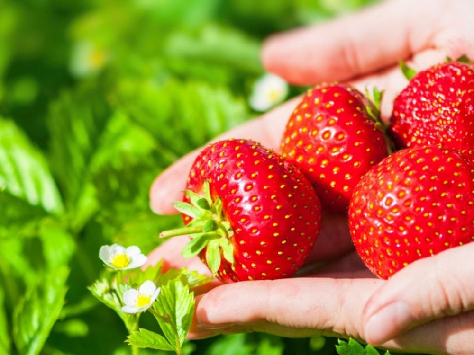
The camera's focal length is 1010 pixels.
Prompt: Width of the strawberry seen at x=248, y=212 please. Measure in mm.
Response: It measures about 37 mm.

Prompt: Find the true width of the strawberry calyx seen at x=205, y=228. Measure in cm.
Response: It measures about 2.3 cm.

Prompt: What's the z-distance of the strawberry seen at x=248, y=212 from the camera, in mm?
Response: Looks like 281 mm.

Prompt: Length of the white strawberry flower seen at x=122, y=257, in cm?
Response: About 1.4 cm.

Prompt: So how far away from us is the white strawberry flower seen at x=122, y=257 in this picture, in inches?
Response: 11.4 in.

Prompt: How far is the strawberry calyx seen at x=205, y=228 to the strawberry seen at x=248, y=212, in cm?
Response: Estimated: 1.3 cm.

